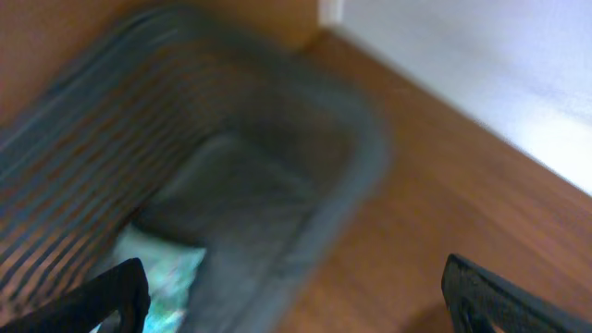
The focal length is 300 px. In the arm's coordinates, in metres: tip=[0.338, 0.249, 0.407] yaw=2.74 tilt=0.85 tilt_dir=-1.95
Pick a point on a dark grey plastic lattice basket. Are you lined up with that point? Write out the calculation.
Dark grey plastic lattice basket: pixel (183, 116)
Spot straight below the gripper: (299, 286)
Offset right in the picture: about -0.177 m
Offset up in the picture: about 0.235 m
Picture right, in the arm's axes = (cos(yaw), sin(yaw)) = (cos(2.74), sin(2.74)) = (-0.920, 0.391)
Picture up, in the arm's axes = (-sin(yaw), cos(yaw)) = (-0.391, -0.920)
Move = offset right * picture right + offset up * picture up = -0.177 * (-0.920, 0.391) + 0.235 * (-0.391, -0.920) = (0.071, -0.285) m
New position = tip + move = (0.338, 0.249) + (0.071, -0.285) = (0.409, -0.036) m
Distance to move = sqrt(0.071^2 + (-0.285)^2) = 0.294 m
Lined up (within 0.02 m)? 0.294 >= 0.02, so no
